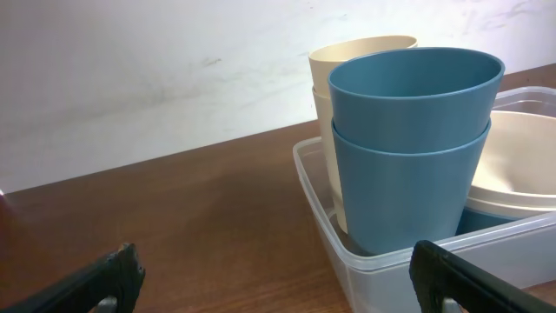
What's the camera's distance to the blue cups seen at <408, 148> (inches)?
5.7in.
Which of the surface at <229, 261> and the pale wall seen at <175, 61> is at the greater distance from the camera?
The pale wall seen at <175, 61>.
Of the surface at <327, 57> and the surface at <506, 52>, which lies nearer to the camera?
The surface at <327, 57>.
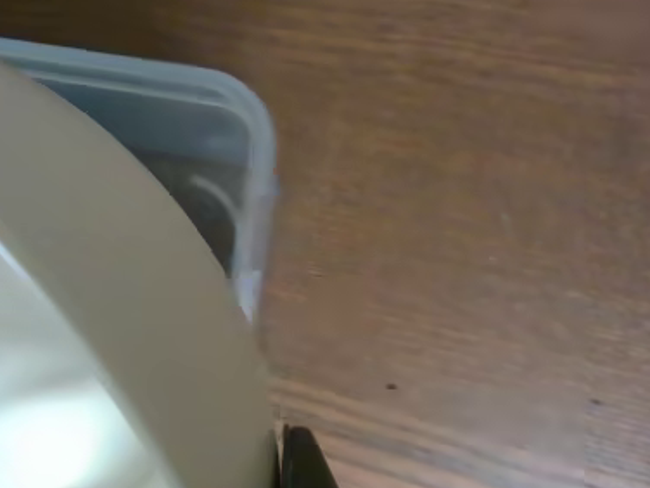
What's the camera's distance to the surface at <403, 203> (inches)?
9.5in.
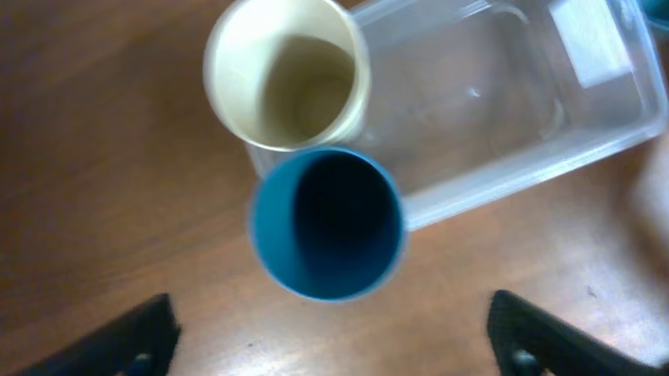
What's the camera's distance to the cream cup seen at <288, 84> (inches)?
12.3in.
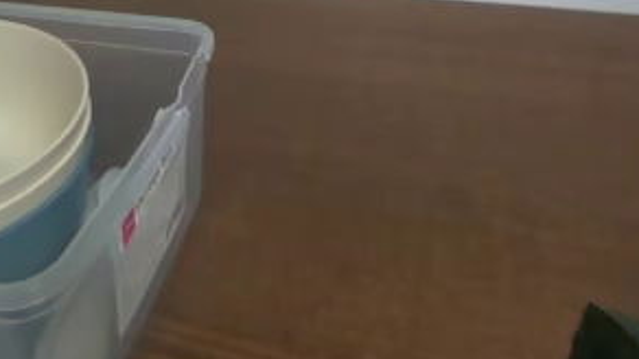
What's the camera's distance to the blue bowl seen at <38, 226> (inches)?
10.9in.
